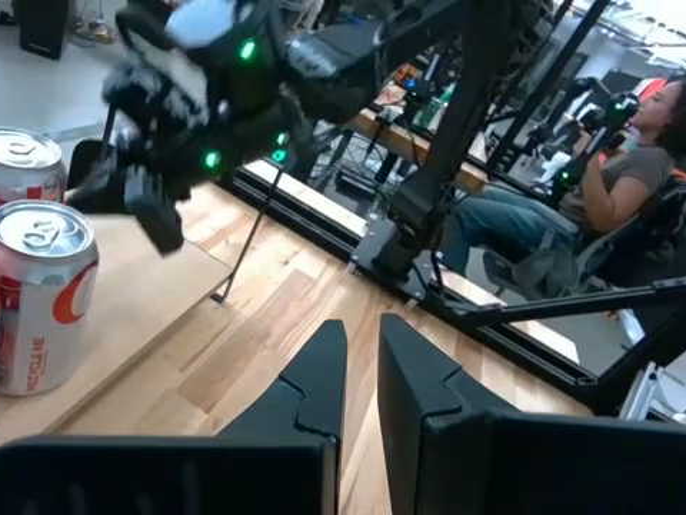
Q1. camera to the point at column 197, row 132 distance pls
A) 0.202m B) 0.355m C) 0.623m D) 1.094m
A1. B)

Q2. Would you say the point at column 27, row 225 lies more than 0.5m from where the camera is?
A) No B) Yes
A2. A)

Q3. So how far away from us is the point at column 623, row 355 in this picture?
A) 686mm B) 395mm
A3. A)

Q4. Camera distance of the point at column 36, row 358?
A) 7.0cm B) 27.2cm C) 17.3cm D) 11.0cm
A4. B)

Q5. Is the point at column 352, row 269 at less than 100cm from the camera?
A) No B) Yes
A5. B)

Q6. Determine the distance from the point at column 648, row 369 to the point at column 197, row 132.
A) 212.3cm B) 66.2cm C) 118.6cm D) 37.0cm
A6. B)

